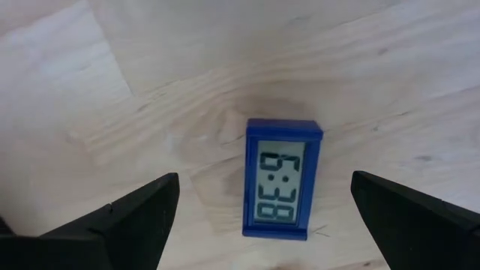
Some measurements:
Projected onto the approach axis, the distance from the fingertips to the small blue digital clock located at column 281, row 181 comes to 1.8 centimeters.
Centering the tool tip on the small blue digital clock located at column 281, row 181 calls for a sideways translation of 1.1 centimeters to the right.
